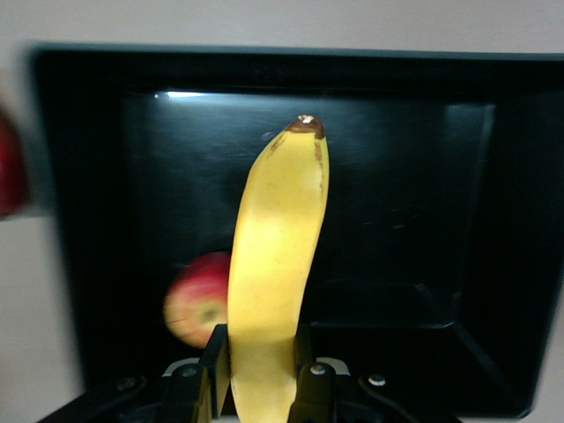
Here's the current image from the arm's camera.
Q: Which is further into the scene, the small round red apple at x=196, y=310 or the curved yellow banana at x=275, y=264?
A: Between the small round red apple at x=196, y=310 and the curved yellow banana at x=275, y=264, the one lying at greater depth is the small round red apple.
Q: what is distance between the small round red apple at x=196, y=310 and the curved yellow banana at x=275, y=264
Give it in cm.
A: Going straight from the small round red apple at x=196, y=310 to the curved yellow banana at x=275, y=264 covers 14.4 centimeters.
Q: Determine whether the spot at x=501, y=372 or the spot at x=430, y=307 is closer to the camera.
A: Between the spot at x=501, y=372 and the spot at x=430, y=307, the one that comes first in depth is the spot at x=501, y=372.
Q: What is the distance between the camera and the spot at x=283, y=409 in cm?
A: In camera coordinates, the spot at x=283, y=409 has a depth of 15.1 centimeters.
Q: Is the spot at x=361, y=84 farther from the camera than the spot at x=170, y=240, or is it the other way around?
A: Between the spot at x=361, y=84 and the spot at x=170, y=240, the object deeper in the scene is the spot at x=170, y=240.
